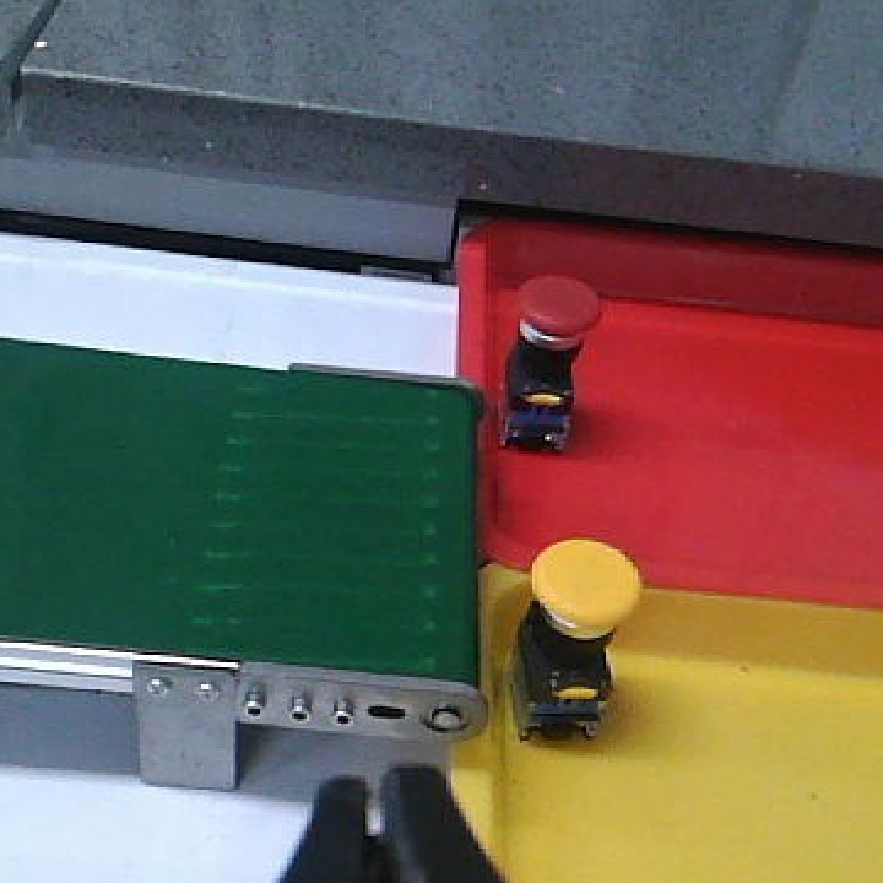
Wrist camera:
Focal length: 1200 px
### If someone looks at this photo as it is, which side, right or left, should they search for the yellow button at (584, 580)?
right

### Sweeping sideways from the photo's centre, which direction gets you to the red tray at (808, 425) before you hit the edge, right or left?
right

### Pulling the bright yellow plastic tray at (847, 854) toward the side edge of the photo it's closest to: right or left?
right

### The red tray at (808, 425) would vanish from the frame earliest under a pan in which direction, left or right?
left

